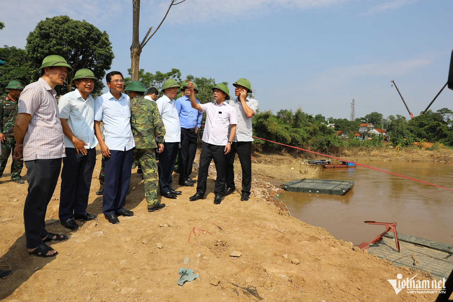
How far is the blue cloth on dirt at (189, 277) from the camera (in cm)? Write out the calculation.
Endpoints: (180, 277), (198, 277)
Physical size ≈ 17.4 cm
Apparent size = 198 − 180 = 18 px
Focal length ≈ 280 px
Distance = focal length × physical size ÷ apparent size = 280 × 17.4 ÷ 18 = 270.7 cm
